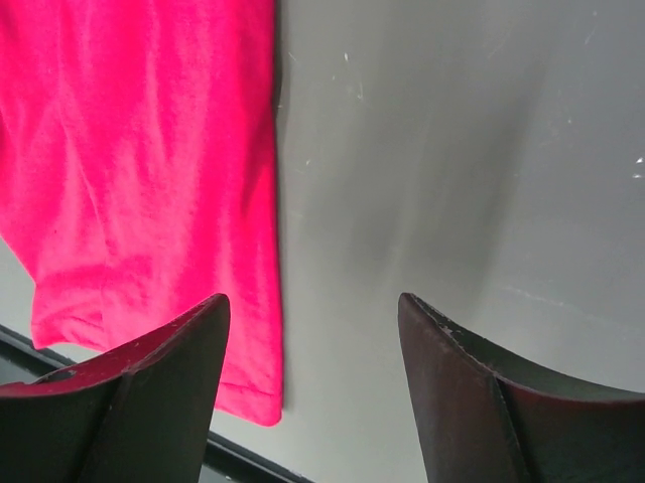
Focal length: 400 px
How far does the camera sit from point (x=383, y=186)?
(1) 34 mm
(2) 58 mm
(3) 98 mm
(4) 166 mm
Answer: 4
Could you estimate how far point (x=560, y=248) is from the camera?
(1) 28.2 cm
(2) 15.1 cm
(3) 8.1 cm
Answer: 2
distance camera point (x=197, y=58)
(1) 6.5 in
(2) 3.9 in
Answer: 1
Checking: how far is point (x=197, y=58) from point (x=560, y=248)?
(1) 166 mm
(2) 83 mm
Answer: 1
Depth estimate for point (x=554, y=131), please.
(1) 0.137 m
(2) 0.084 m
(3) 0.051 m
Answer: 1
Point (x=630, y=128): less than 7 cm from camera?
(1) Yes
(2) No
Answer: 2
